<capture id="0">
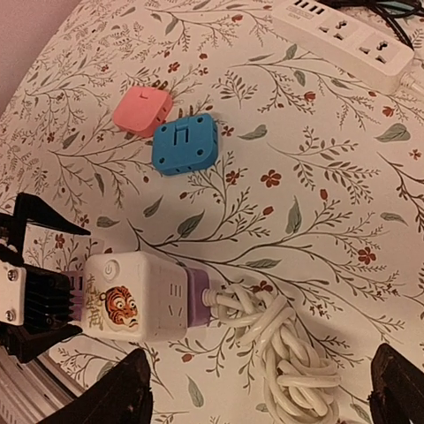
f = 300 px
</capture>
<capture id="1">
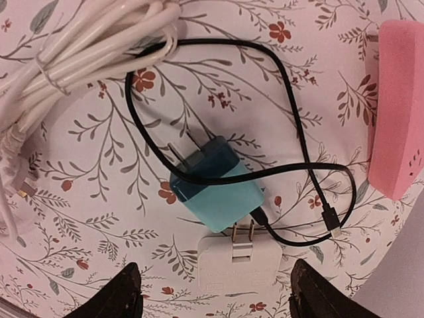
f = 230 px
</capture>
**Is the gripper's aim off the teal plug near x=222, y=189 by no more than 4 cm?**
yep

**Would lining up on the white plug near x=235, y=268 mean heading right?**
yep

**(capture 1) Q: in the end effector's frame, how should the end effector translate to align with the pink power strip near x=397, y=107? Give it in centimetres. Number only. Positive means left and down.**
-11.8, -7.1

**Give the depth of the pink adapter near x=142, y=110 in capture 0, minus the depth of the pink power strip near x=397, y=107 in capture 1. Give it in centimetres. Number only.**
19.1

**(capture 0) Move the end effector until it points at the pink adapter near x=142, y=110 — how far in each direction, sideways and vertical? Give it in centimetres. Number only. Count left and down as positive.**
12.5, -6.0

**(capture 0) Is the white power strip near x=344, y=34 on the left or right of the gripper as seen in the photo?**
right

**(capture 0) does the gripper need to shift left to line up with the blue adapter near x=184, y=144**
yep

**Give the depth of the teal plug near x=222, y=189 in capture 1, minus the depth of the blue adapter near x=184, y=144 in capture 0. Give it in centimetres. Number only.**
-15.0

